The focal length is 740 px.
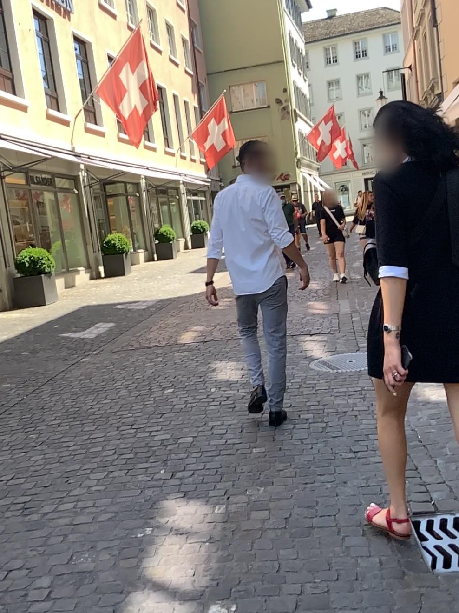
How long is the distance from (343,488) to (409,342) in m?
1.28

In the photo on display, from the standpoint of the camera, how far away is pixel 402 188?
8.14 ft

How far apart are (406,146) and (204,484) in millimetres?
2033

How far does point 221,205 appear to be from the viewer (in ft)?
15.0

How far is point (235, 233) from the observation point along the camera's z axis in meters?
4.49

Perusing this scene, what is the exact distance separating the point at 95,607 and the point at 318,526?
101 cm

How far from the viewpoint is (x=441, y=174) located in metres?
2.51

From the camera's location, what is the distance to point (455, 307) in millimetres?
2522

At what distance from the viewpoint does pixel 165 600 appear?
2631 mm

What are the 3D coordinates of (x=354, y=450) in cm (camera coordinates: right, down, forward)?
(69, 80, 412)

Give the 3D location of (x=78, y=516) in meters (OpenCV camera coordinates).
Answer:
(-0.72, 1.00, 3.54)

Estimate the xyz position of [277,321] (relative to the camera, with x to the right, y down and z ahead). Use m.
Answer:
(0.29, 0.09, 4.55)

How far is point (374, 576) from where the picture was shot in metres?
2.70

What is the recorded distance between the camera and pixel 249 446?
14.1ft

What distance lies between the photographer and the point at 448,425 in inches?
162
